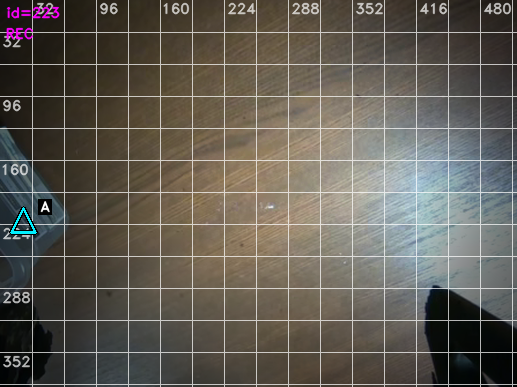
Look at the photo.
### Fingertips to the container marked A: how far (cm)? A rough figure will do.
roughly 23 centimetres

